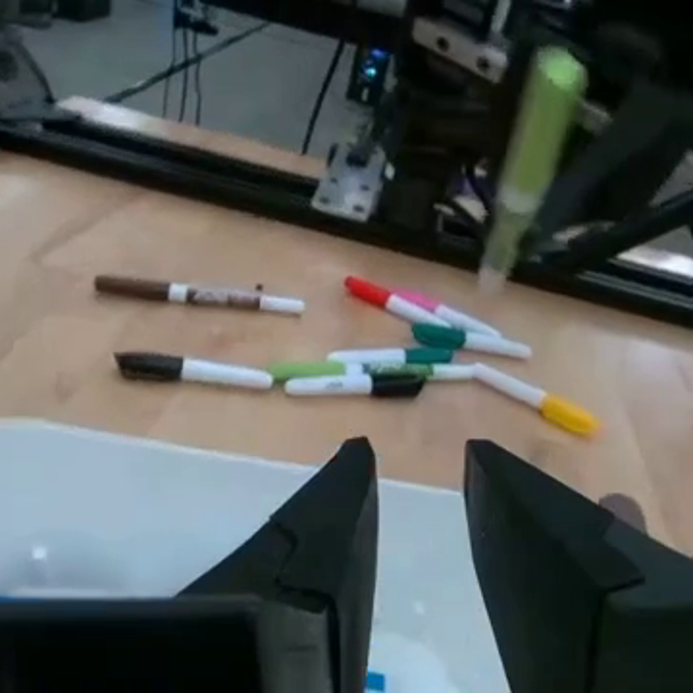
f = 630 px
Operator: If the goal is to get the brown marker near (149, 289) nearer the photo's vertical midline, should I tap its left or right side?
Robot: Left.
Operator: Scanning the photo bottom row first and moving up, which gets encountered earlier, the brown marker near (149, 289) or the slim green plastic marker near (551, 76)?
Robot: The brown marker.
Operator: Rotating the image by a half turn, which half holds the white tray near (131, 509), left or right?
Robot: Right.
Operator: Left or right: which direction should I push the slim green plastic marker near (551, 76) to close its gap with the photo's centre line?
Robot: Left.
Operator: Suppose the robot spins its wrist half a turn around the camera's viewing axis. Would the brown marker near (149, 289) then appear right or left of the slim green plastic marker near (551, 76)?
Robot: Right.
